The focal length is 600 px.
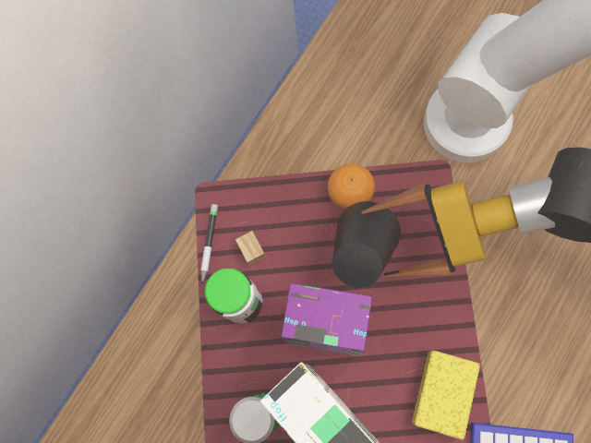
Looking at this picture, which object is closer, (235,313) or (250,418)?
(250,418)

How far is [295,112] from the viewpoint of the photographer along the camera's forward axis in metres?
0.939

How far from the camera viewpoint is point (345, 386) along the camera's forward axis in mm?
831

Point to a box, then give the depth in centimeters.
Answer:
(326,319), 69.7 centimeters

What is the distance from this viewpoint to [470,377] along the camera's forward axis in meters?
0.787

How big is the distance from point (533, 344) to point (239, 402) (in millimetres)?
417

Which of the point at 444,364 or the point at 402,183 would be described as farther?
the point at 402,183

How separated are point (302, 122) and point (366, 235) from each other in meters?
0.274

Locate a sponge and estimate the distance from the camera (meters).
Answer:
(445, 394), 0.784 meters

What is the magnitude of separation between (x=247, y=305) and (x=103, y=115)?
0.457 meters

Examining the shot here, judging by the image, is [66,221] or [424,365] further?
[66,221]

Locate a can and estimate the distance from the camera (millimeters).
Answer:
(252, 420), 699 millimeters

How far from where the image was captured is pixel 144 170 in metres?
1.241

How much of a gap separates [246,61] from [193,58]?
0.842 ft

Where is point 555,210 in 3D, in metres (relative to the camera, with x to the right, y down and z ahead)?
(0.283, -0.012, 0.653)

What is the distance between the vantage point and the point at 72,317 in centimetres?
130.5

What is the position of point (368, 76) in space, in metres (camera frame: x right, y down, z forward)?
(0.116, -0.230, 0.947)

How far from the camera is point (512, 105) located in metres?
0.723

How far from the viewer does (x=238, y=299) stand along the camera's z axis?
2.427ft

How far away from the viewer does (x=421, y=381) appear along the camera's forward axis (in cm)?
81.7

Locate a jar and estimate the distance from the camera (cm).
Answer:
[234, 295], 74.1 cm
